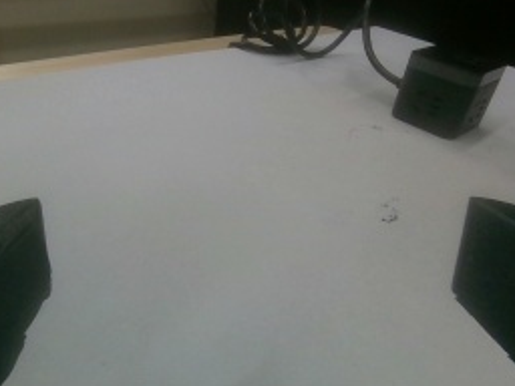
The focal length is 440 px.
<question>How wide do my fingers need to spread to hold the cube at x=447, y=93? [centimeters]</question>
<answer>Probably around 7.2cm.</answer>
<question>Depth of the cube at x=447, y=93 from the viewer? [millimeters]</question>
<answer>Roughly 340mm from the viewpoint.</answer>
